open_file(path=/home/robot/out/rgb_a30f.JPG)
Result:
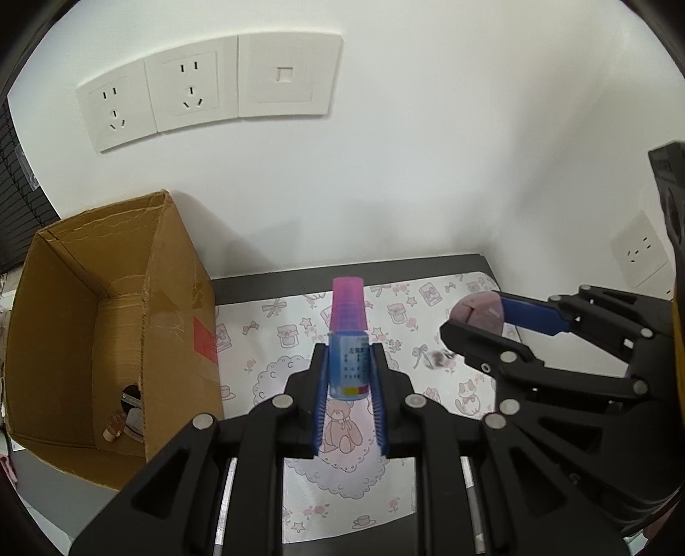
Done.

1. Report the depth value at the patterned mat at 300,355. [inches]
14.5 inches
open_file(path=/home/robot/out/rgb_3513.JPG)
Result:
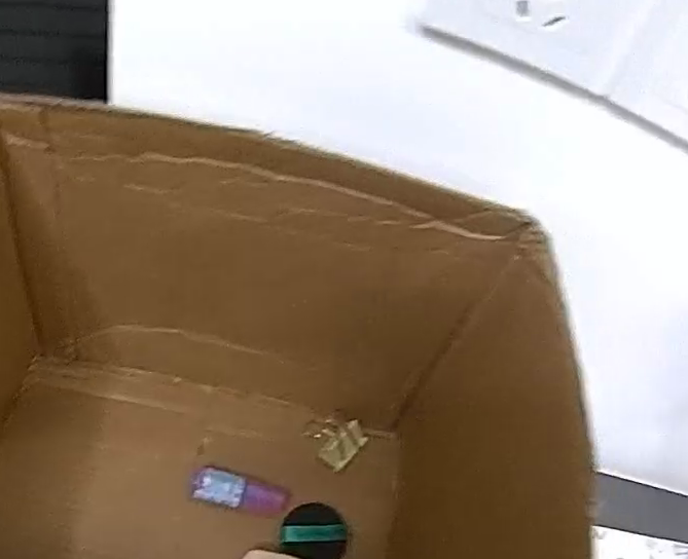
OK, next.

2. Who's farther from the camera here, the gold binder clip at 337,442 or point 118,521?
The gold binder clip at 337,442
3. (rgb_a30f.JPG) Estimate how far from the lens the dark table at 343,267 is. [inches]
17.7 inches
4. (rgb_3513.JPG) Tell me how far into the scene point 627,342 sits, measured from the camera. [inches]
14.1 inches
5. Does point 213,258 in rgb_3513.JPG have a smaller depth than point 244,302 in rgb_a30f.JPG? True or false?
True
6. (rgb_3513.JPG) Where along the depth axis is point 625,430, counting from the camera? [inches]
16.6 inches
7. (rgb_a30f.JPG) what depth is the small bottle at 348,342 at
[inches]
4.6 inches
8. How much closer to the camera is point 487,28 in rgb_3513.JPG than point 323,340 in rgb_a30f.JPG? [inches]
5.9 inches
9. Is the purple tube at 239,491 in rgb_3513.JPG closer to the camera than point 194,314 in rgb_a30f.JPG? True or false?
False
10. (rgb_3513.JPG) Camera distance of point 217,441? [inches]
15.0 inches
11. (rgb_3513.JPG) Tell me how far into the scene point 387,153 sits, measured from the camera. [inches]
11.3 inches
